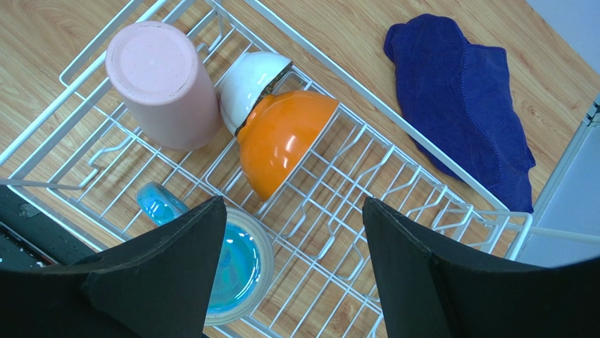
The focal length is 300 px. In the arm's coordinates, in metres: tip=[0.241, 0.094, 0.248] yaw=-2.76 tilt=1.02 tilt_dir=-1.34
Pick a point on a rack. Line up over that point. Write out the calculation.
Rack: pixel (322, 249)
Where the gripper would land: (263, 203)
Gap right in the picture ≈ 0.089 m
Gap up in the picture ≈ -0.058 m
Picture right, in the arm's axes = (cos(yaw), sin(yaw)) = (cos(-2.76), sin(-2.76)) = (-0.928, -0.372)
Picture up, in the arm's axes = (-sin(yaw), cos(yaw)) = (0.372, -0.928)
Move = gap right × picture right + gap up × picture up = 0.089 × (-0.928, -0.372) + (-0.058) × (0.372, -0.928) = (-0.104, 0.021) m
Goal = tip + move = (0.241, 0.094) + (-0.104, 0.021) = (0.137, 0.115) m
Distance to move = √((-0.104)² + 0.021²) = 0.106 m
Lined up to begin with (within 0.02 m)? 0.106 ≥ 0.02, so no
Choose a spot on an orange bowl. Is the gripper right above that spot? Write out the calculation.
Orange bowl: pixel (290, 115)
Where the gripper would land: (263, 203)
Gap right in the picture ≈ 0.016 m
Gap up in the picture ≈ 0.070 m
Picture right, in the arm's axes = (cos(yaw), sin(yaw)) = (cos(-2.76), sin(-2.76)) = (-0.928, -0.372)
Picture up, in the arm's axes = (-sin(yaw), cos(yaw)) = (0.372, -0.928)
Move = gap right × picture right + gap up × picture up = 0.016 × (-0.928, -0.372) + 0.070 × (0.372, -0.928) = (0.011, -0.071) m
Goal = tip + move = (0.241, 0.094) + (0.011, -0.071) = (0.252, 0.023) m
Distance to move = √(0.011² + (-0.071)²) = 0.072 m
Lined up (within 0.02 m)? 0.072 ≥ 0.02, so no
